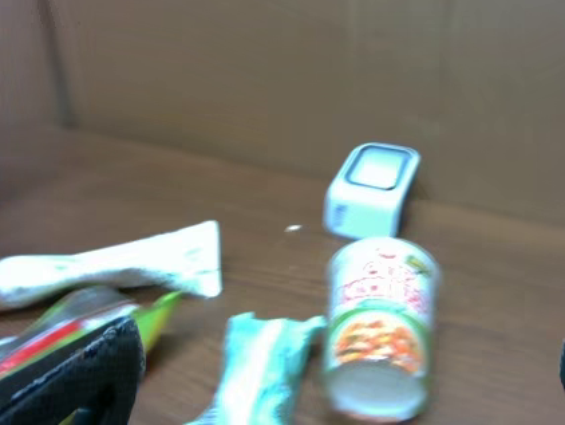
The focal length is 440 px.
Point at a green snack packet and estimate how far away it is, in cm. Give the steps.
Pixel: (268, 345)
Endpoints: (225, 359), (298, 387)
Span in pixels = sqrt((298 - 225)**2 + (387 - 359)**2) = 78 px
Actual span ~ 5.6 cm
Depth = focal length * actual span / span in pixels = 440 * 5.6 / 78 = 31.6 cm
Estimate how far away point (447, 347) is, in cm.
37.5
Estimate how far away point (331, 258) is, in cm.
50.3
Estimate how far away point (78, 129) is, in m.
0.957
